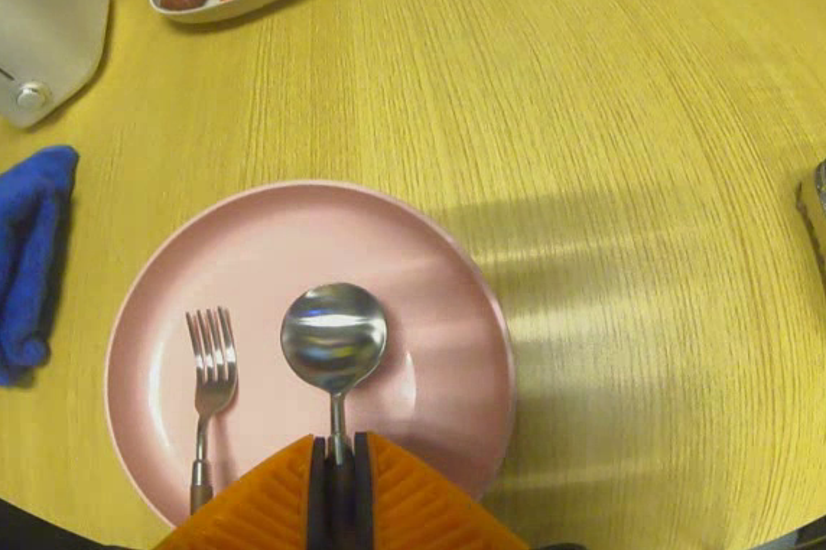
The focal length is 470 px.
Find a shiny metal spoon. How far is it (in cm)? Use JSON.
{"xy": [334, 339], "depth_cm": 17.0}
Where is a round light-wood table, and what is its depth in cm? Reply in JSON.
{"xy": [592, 94], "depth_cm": 21.8}
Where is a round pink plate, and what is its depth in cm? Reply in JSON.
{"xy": [448, 298], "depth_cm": 18.9}
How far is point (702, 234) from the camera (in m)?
0.174
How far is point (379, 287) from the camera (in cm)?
20.5
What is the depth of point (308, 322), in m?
0.174
